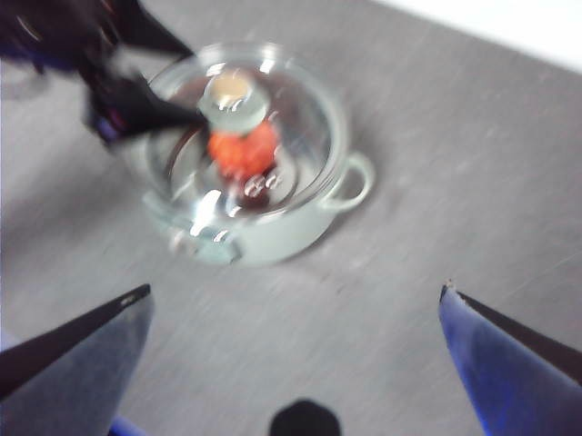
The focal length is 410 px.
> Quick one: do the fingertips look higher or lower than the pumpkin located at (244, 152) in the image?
lower
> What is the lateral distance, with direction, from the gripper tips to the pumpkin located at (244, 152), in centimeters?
left 6.0
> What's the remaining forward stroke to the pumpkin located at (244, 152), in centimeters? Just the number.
33.9
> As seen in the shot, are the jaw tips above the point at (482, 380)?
yes
